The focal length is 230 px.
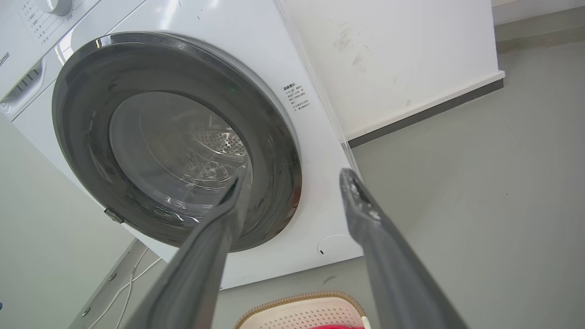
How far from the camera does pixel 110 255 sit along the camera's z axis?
1.259 m

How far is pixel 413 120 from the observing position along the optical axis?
101.6 centimetres

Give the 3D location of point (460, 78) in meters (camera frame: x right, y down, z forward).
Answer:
(0.695, -0.346, 0.906)

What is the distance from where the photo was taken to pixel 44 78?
1.288 ft

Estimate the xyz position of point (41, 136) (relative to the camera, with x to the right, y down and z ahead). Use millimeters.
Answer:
(-538, -56, 461)

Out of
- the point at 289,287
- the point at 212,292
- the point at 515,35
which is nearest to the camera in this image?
the point at 212,292

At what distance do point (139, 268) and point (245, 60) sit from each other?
1.313m

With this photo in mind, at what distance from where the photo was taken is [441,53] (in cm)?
85.7

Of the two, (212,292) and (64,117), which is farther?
(64,117)

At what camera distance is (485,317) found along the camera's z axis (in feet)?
1.357

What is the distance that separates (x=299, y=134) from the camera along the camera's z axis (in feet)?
1.378

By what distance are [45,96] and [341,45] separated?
0.889 meters

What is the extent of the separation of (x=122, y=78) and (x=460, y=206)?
0.823m

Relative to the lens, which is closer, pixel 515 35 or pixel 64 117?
pixel 64 117

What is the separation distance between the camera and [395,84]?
0.947 meters

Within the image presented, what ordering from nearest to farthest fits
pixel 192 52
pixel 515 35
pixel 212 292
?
pixel 212 292 → pixel 192 52 → pixel 515 35

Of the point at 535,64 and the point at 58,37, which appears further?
the point at 535,64

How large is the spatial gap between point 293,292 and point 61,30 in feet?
2.557

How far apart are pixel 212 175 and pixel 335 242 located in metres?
0.357

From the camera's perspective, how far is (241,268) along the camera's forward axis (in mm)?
685

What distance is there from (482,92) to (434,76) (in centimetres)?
22.2

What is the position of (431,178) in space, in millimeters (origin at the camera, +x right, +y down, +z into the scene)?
(461, 53, 735)

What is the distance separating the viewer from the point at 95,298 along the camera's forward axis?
1174 millimetres
